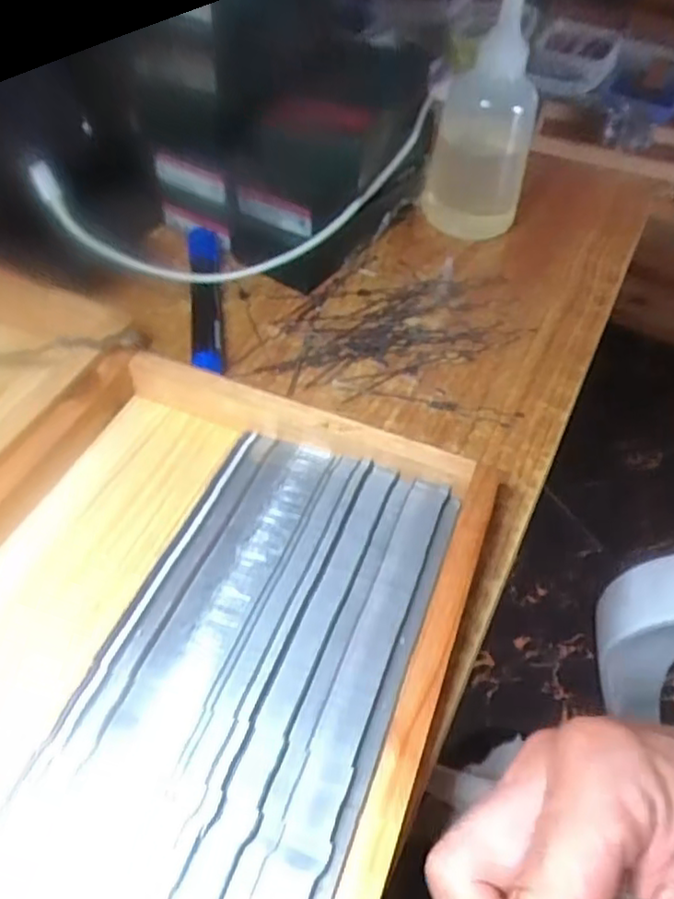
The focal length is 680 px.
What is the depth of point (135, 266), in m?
0.36
